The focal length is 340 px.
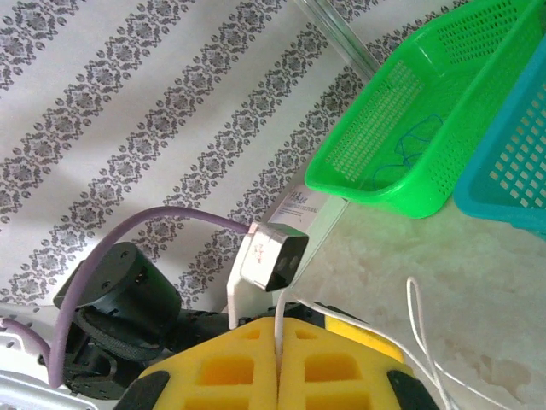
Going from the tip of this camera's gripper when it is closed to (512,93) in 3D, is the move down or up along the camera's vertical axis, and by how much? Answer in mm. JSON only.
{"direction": "up", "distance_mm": 144}

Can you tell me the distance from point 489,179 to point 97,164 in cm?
65.6

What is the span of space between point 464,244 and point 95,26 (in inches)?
28.08

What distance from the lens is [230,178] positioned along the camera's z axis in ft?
2.501

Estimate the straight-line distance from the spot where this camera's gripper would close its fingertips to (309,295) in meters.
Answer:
0.460

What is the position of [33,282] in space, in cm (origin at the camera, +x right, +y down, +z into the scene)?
(-47.5, 14.6, 65.9)

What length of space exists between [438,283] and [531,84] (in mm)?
216

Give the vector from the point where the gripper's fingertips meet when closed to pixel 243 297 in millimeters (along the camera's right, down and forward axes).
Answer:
(-21, 27, 142)

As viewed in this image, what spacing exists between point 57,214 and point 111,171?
132mm

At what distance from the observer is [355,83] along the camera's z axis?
82.6 cm

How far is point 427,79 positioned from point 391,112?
9.8 cm

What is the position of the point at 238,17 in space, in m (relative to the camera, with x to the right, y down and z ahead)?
(-0.074, -0.405, 0.706)

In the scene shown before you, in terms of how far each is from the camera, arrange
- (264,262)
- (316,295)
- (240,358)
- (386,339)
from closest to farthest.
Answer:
(240,358), (264,262), (386,339), (316,295)

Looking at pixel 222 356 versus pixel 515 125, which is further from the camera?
pixel 515 125

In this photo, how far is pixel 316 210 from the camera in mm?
605

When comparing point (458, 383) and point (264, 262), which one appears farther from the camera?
point (458, 383)

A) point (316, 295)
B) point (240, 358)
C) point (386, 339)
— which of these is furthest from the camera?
point (316, 295)

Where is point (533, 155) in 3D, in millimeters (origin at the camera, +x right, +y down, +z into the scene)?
(243, -50, 309)

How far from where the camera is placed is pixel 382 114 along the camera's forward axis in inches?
24.50

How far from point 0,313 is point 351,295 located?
39.8cm

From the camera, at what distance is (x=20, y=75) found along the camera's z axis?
1.951ft

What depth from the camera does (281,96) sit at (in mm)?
769

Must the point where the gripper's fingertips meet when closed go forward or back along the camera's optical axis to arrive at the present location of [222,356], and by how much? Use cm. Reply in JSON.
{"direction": "back", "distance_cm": 2.3}

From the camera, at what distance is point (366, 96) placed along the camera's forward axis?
611 mm

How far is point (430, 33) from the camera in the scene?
1.928ft

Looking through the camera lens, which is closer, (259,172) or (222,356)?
(222,356)

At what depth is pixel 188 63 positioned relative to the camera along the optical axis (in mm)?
690
